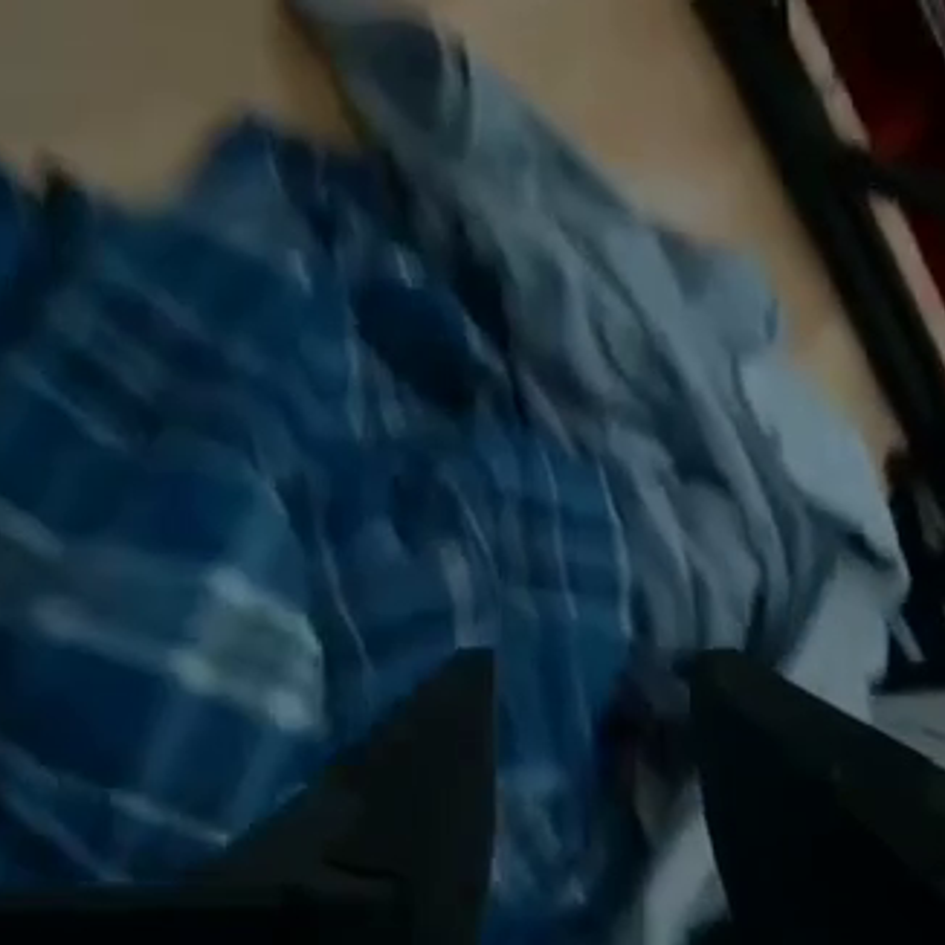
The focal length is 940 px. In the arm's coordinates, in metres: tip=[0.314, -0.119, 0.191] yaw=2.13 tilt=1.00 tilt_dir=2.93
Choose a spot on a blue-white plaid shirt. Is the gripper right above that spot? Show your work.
Blue-white plaid shirt: at (10, 581)
Going straight down, the gripper lands at: (180, 741)
Error right in the picture ≈ -0.026 m
Error up in the picture ≈ 0.029 m
Picture right, in the arm's axes = (cos(yaw), sin(yaw)) = (cos(2.13), sin(2.13)) = (-0.531, 0.848)
Picture up, in the arm's axes = (-sin(yaw), cos(yaw)) = (-0.848, -0.531)
Move = error right * picture right + error up * picture up = -0.026 * (-0.531, 0.848) + 0.029 * (-0.848, -0.531) = (-0.011, -0.037) m
Goal = tip + move = (0.314, -0.119) + (-0.011, -0.037) = (0.303, -0.156) m
Distance to move = sqrt((-0.011)^2 + (-0.037)^2) = 0.039 m
Lined up (within 0.02 m)? 0.039 >= 0.02, so no
